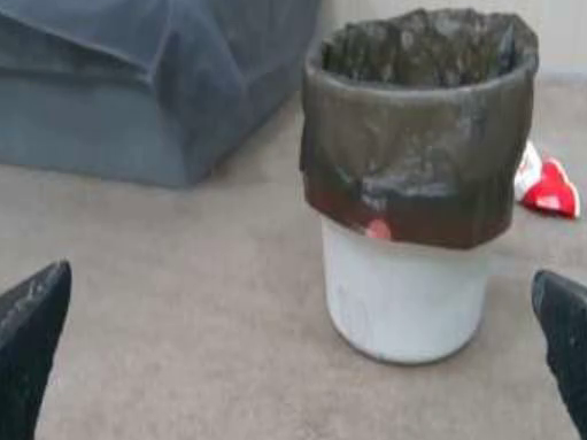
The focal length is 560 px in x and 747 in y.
teleop here, will the trash bin fit between the pads at 100 mm open? Reply YES or NO. NO
